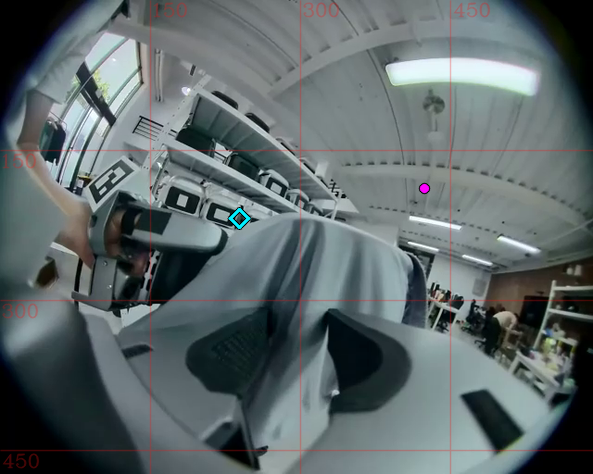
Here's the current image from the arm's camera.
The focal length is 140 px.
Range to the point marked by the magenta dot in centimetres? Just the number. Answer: 206
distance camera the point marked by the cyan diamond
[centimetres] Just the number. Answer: 119
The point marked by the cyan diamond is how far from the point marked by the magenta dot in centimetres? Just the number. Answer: 318
